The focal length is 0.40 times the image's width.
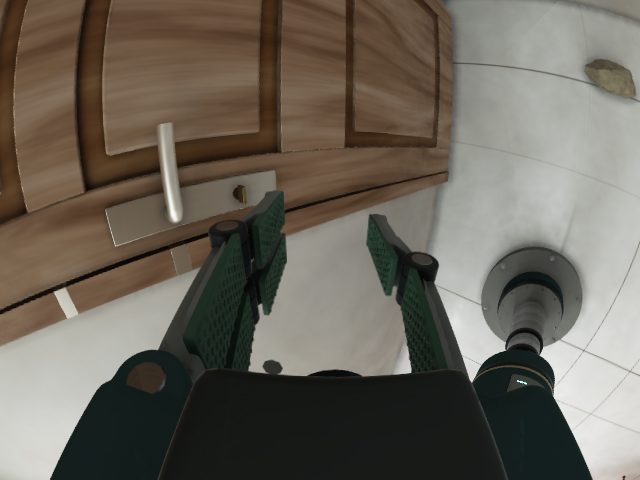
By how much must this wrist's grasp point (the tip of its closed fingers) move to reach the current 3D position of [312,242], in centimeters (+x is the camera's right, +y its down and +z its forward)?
(-2.4, 0.5, 46.4)

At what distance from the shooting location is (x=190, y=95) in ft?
0.982

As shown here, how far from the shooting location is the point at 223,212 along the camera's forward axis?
39.9 centimetres

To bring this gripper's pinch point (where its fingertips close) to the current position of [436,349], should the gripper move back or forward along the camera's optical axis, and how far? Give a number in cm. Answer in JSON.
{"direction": "back", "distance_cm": 10.3}

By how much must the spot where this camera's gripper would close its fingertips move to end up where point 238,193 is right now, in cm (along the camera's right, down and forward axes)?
(-14.0, -7.8, 22.5)

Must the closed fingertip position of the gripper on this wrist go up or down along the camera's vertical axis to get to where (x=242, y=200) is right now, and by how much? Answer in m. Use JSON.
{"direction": "up", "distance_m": 0.066}

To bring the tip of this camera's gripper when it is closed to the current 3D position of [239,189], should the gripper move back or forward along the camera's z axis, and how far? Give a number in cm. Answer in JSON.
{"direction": "forward", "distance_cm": 21.8}

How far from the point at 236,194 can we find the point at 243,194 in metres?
0.020

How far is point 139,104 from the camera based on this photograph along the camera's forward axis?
25.1 cm

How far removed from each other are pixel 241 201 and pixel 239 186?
25 millimetres

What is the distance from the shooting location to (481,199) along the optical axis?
102.6cm

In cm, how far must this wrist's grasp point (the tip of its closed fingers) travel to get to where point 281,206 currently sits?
4.1

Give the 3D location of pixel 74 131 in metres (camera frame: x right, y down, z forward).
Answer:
(-0.318, -0.140, 0.194)

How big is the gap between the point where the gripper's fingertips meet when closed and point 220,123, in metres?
0.302

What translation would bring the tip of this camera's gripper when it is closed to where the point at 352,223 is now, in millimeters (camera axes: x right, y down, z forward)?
(91, -49, 560)

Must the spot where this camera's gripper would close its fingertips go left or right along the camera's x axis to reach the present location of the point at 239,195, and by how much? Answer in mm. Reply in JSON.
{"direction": "left", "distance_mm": 138}

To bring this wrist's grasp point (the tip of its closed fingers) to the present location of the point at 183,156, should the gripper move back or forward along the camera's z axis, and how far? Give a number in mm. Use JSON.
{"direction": "forward", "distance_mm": 159}

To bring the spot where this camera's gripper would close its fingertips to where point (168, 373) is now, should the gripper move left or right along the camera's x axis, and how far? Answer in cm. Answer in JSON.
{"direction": "left", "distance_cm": 3.8}

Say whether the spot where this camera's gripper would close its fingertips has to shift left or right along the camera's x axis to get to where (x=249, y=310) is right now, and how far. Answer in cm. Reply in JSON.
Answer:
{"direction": "left", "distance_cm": 4.2}
